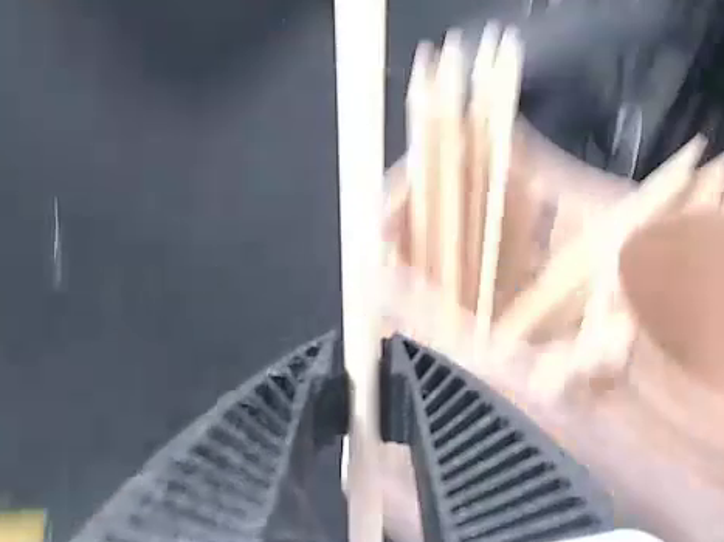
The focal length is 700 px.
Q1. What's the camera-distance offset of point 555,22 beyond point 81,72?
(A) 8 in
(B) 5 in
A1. B

